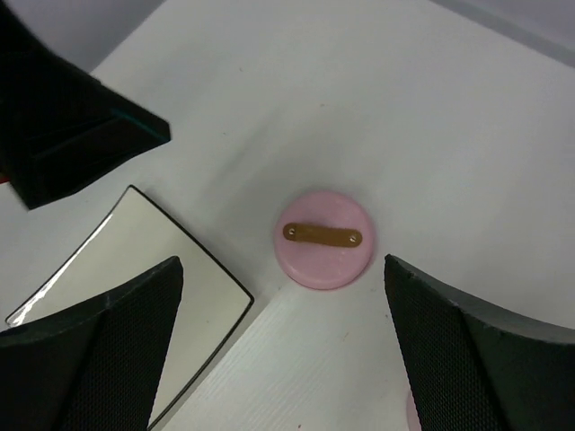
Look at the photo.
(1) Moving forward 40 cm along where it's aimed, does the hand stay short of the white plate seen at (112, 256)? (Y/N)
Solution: N
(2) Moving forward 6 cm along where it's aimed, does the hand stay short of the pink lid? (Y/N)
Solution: Y
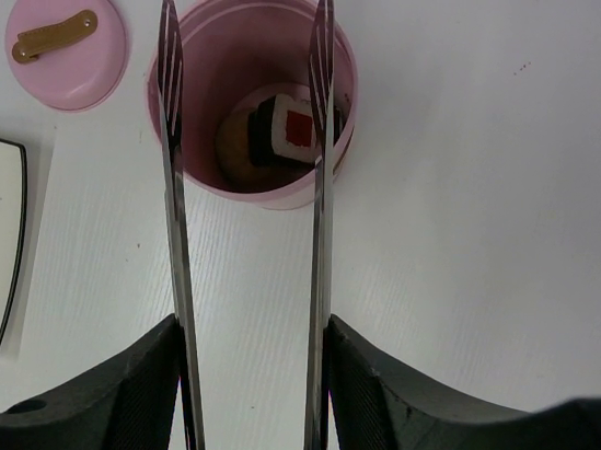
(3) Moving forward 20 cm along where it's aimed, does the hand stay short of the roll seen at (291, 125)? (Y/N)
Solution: N
